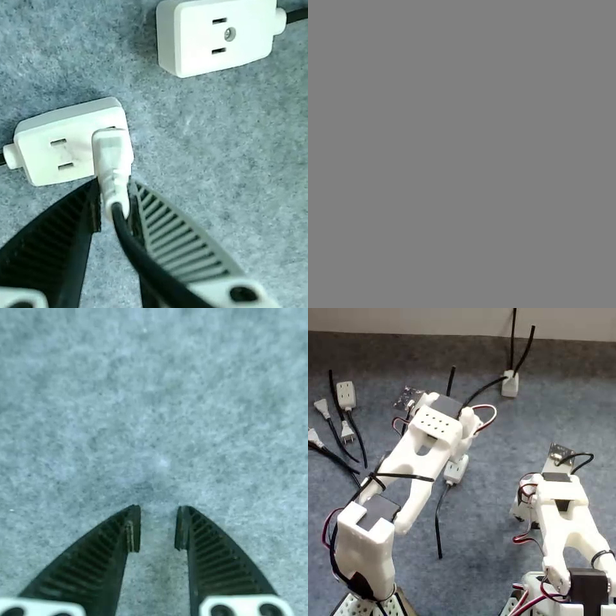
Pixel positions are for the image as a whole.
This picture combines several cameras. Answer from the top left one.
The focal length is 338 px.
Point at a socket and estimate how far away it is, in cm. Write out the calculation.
Location: (54, 150)
Edge pixels: (59, 109), (73, 180)
Size in the image = sqrt((73 - 59)^2 + (180 - 109)^2) = 72 px
True size: about 3.3 cm
Distance = focal length * true size / size in the image = 338 * 3.3 / 72 = 15.5 cm
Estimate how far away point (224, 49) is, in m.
0.144
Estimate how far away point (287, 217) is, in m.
0.227
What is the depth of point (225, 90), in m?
0.178
